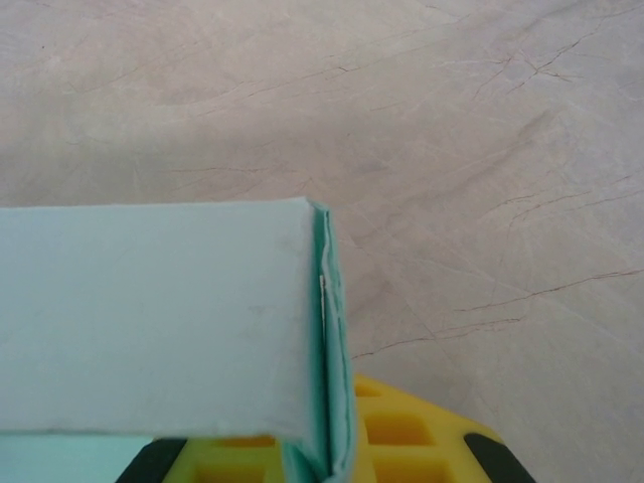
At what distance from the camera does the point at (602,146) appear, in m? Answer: about 0.15 metres
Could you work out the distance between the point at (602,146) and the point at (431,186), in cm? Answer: about 6 centimetres
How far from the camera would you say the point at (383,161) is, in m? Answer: about 0.17 metres
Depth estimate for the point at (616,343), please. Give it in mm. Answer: about 124 millimetres
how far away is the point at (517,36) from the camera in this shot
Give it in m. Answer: about 0.18 metres
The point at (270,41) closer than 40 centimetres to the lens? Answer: yep
